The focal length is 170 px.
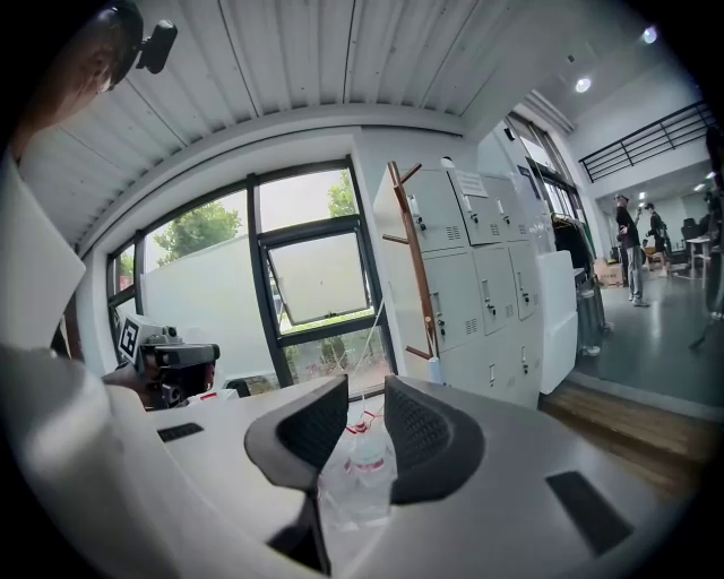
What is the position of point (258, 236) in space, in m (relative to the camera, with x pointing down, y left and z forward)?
(-0.447, 0.880, 1.265)

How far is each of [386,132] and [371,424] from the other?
238.1 cm

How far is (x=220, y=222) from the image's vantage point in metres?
1.294

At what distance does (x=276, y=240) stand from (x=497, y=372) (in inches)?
70.55

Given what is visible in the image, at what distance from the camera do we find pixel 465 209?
0.754m

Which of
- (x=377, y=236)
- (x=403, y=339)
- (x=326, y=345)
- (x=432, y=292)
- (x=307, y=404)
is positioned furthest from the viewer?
(x=326, y=345)

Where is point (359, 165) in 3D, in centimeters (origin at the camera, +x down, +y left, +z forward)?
(-102.5, 3.6, 122.1)

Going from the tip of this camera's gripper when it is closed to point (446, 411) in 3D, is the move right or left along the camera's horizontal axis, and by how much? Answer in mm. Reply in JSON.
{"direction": "right", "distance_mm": 44}

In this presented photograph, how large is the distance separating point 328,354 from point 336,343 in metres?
0.131

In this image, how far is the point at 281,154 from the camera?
1.197m

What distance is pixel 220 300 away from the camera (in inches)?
48.62

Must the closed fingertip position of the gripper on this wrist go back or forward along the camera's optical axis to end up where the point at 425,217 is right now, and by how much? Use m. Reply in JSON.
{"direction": "forward", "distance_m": 0.621}

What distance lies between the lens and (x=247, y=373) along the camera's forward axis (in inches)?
48.42

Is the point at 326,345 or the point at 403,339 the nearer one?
the point at 403,339

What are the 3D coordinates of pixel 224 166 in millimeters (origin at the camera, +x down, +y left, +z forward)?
(-1093, 1229, 1059)

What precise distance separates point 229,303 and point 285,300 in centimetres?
50.1

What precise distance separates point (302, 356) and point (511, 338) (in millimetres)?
1567

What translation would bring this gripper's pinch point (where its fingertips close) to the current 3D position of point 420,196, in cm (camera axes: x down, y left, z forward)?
(-50.1, -27.6, 62.3)

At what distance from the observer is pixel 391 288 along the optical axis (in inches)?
43.57

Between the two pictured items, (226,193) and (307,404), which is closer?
(307,404)

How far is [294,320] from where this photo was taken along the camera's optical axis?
60.08 inches

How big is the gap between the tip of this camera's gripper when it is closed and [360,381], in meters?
1.653

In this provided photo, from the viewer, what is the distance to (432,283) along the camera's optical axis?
717 mm

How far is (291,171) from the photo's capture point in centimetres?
140.5

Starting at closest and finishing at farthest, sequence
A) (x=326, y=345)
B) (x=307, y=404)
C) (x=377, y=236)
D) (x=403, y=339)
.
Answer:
(x=307, y=404) → (x=403, y=339) → (x=377, y=236) → (x=326, y=345)

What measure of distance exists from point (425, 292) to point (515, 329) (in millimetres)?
758
